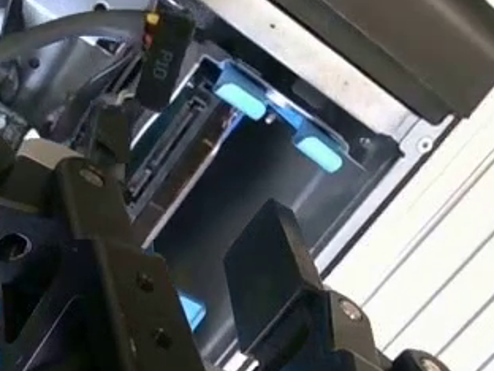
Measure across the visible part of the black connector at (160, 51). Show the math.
Real span: about 2.4 cm
Endpoints: (141, 105), (176, 8)
Span in pixels = sqrt((176 - 141)^2 + (105 - 8)^2) = 103 px
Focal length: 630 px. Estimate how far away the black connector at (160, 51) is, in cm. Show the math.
Distance from the camera = focal length * real span / span in pixels = 630 * 2.4 / 103 = 14.7 cm
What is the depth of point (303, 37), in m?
0.173
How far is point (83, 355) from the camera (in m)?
0.082
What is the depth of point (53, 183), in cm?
11.1
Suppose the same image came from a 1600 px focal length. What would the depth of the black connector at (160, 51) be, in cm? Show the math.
Distance from the camera = focal length * real span / span in pixels = 1600 * 2.4 / 103 = 37.3 cm
